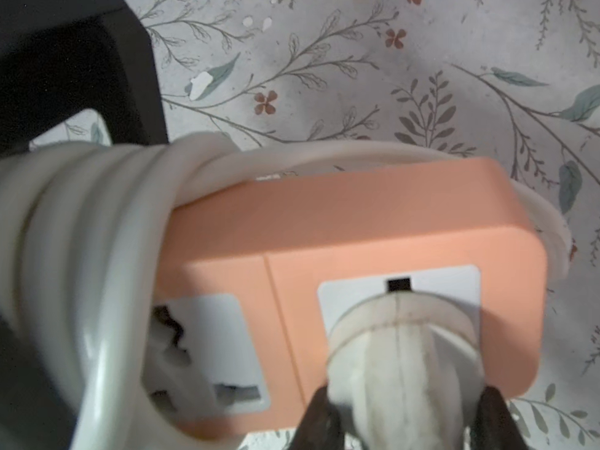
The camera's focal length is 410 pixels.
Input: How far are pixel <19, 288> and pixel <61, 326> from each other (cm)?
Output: roughly 0.9 cm
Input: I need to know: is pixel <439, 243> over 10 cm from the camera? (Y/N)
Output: N
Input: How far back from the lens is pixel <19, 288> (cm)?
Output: roughly 8.6 cm
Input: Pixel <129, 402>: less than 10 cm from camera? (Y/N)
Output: Y
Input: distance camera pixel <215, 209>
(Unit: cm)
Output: roughly 10.0 cm
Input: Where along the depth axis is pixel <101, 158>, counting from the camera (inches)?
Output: roughly 3.7 in
